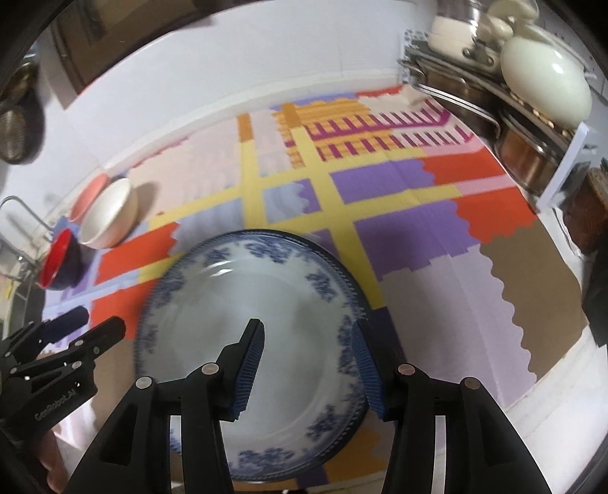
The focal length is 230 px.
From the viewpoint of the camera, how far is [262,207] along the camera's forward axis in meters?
0.264

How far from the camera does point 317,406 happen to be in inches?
5.60

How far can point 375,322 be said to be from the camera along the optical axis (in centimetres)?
18.5

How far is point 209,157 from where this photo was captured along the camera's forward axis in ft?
1.102

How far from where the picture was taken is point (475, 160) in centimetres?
26.7

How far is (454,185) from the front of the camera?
0.247m

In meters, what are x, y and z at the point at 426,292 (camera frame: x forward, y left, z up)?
(0.190, -0.106, -0.028)

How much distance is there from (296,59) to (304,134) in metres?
0.183

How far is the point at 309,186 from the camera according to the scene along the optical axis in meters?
0.271

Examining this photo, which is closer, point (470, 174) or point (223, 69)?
point (470, 174)

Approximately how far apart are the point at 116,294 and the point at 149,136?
1.111 ft

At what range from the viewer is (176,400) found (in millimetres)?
61

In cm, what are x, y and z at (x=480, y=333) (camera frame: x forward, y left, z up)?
(16.2, -15.6, -6.5)

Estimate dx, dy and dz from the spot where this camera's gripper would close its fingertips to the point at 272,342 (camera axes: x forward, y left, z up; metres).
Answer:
(0.047, 0.029, -0.027)

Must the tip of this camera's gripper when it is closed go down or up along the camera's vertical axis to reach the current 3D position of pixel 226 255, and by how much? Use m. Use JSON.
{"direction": "up", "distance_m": 0.042}

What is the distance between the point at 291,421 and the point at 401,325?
0.117m

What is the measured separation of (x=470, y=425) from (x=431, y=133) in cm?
40.0

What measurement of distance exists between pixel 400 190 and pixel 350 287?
5.87 inches

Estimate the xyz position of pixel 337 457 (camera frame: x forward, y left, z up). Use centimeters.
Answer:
(13.4, -2.3, -15.2)

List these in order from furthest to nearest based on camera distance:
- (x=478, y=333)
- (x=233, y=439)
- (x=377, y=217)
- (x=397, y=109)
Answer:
1. (x=397, y=109)
2. (x=377, y=217)
3. (x=478, y=333)
4. (x=233, y=439)

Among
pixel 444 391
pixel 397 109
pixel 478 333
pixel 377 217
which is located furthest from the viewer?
pixel 397 109

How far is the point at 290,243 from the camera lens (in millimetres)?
201

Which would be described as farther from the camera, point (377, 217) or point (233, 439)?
point (377, 217)

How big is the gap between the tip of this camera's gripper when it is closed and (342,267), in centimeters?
6.8

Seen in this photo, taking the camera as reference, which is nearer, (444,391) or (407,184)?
(444,391)

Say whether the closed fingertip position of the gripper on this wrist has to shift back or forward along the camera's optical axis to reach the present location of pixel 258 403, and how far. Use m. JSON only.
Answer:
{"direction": "forward", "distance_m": 0.023}

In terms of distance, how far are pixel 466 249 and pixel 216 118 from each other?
1.537 ft
